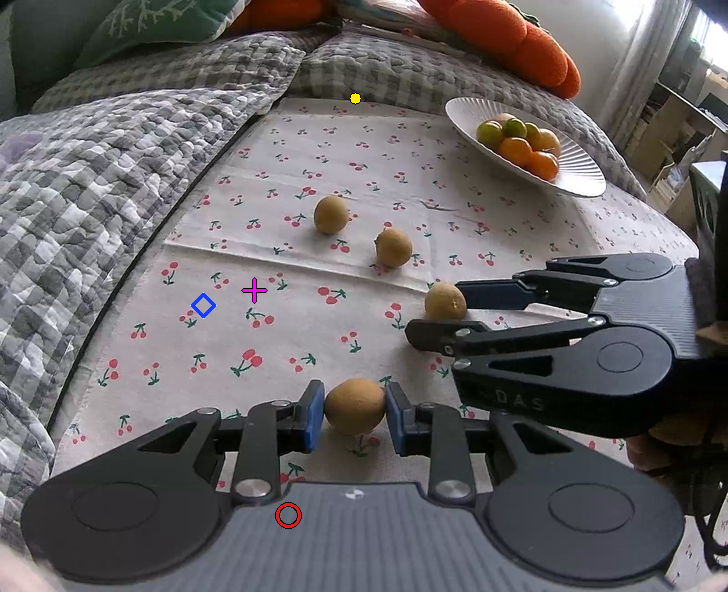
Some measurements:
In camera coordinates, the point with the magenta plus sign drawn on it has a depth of 8.1 inches.
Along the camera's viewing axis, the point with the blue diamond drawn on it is 7.7 inches out.
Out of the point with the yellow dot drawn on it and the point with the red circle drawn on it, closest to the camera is the point with the red circle drawn on it.
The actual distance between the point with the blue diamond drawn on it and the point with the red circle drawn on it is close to 6.7 inches.
